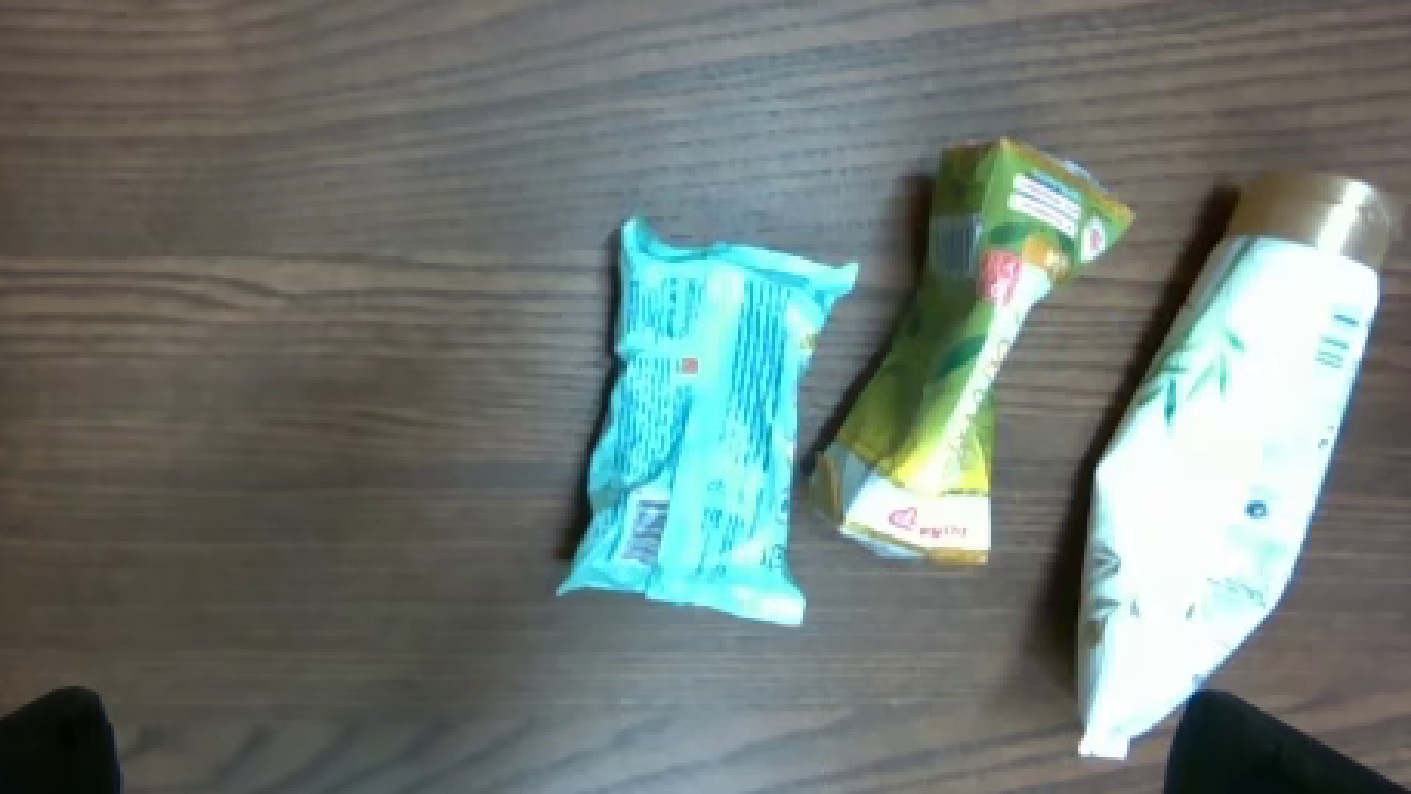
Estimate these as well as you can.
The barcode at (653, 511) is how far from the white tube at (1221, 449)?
Just about 0.19 m.

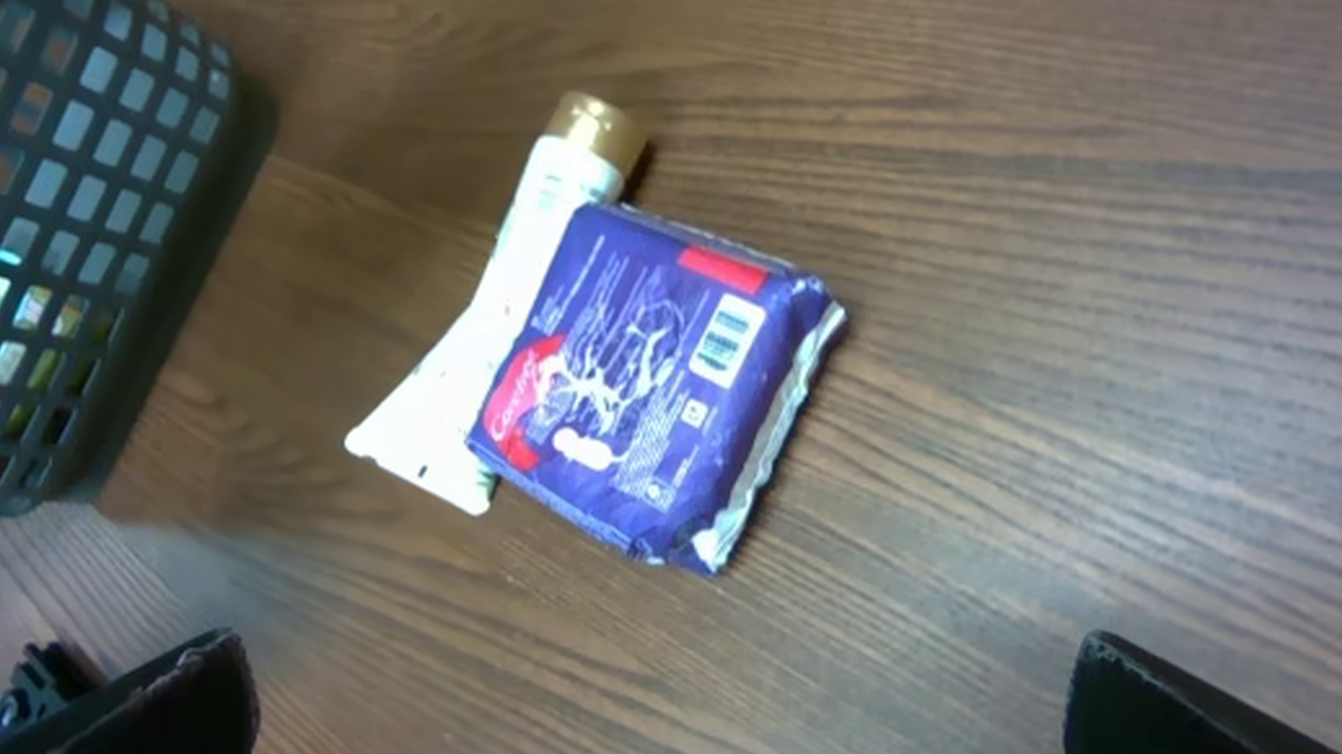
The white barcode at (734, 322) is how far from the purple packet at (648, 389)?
Just about 0.04 m.

